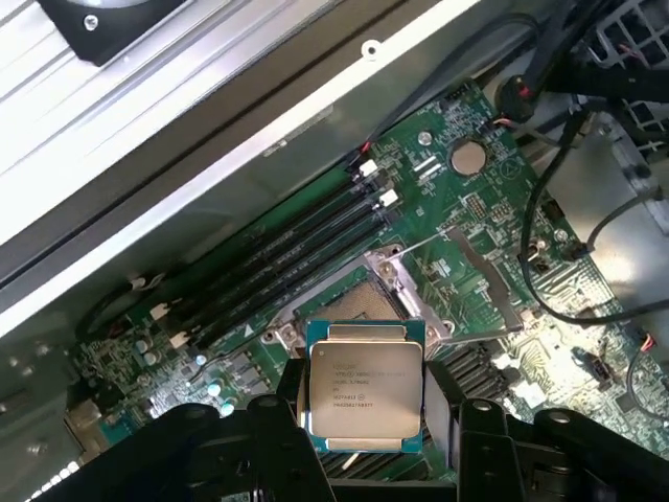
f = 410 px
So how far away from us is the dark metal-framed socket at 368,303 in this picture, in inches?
9.9in or so.
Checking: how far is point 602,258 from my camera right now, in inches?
10.3in, roughly.
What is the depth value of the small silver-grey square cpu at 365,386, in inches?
About 5.5in from the camera.
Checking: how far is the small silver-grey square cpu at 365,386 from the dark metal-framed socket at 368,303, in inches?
roughly 4.5in
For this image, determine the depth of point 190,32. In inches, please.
10.5in.
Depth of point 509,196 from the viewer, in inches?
It's roughly 9.8in from the lens.
